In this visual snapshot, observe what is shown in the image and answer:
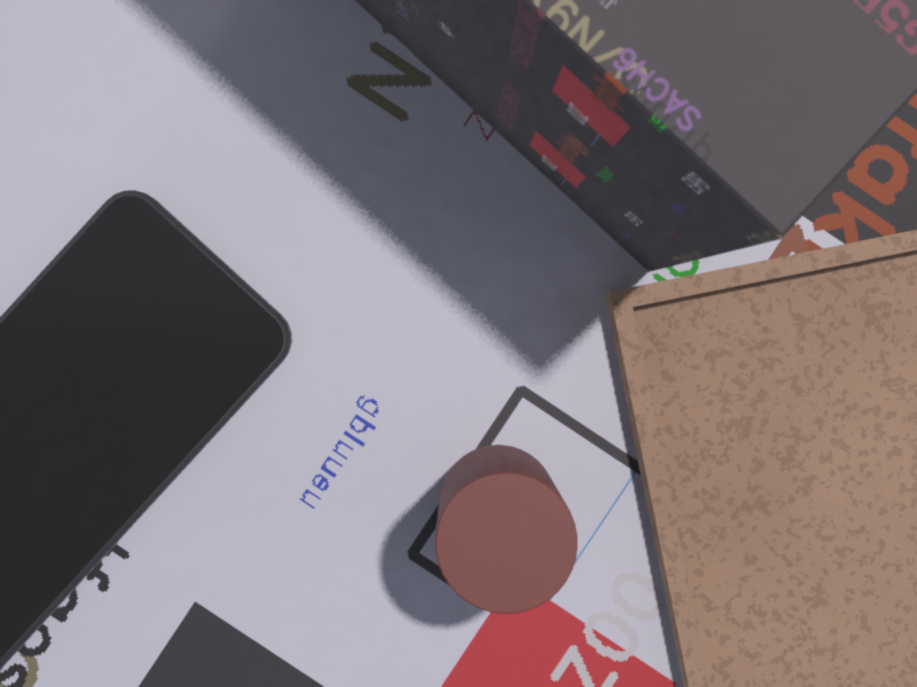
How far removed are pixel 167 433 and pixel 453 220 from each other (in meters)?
0.116

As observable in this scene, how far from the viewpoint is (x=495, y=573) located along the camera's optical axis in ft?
1.335

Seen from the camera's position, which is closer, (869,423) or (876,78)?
(876,78)

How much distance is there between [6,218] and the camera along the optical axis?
19.48 inches

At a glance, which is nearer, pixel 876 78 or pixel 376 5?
pixel 876 78

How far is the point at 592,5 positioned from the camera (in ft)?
0.951

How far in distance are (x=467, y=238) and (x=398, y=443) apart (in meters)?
0.071

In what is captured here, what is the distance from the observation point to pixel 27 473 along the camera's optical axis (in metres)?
0.488

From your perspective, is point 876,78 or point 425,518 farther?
point 425,518

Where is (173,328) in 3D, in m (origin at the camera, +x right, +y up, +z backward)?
(-0.092, 0.005, -0.487)

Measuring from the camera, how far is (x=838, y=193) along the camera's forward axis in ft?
1.623

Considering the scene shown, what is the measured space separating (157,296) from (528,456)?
131 millimetres

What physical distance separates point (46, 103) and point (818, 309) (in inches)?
10.31

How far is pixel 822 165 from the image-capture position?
290 mm

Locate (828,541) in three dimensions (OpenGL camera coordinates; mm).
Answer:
(121, -65, -493)

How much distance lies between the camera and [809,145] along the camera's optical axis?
11.43 inches

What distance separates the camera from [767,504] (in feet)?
1.618
